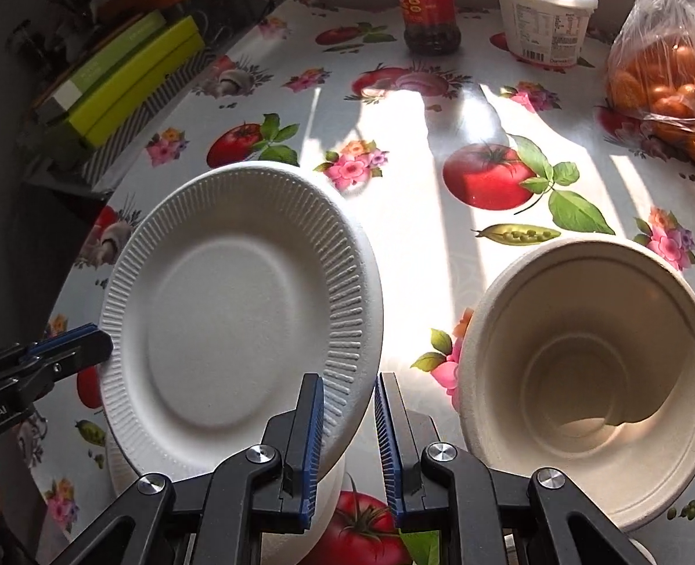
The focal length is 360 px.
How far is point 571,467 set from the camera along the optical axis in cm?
13.4

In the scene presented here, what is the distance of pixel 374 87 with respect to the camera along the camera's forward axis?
0.321 metres

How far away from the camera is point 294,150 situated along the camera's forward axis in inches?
11.79

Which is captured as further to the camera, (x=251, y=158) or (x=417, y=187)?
(x=251, y=158)

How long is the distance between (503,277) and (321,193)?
0.280ft

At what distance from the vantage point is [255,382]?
0.146 metres

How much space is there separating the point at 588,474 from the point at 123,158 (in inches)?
23.94

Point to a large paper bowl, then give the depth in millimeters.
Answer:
(589, 378), 150 millimeters

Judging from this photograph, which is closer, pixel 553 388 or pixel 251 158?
pixel 553 388

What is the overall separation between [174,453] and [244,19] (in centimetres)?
76.4

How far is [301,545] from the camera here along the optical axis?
0.448ft

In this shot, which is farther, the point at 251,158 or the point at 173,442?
the point at 251,158

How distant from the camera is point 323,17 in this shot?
459 millimetres

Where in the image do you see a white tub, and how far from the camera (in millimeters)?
(542, 22), 241 millimeters

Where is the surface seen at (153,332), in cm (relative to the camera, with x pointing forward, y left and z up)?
(17.6, 10.7, -2.7)

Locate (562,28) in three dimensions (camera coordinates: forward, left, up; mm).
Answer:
(235, -210, 251)

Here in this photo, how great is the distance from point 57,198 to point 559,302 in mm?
1220

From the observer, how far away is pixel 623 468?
11.4 centimetres

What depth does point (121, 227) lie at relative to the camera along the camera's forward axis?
0.328 meters
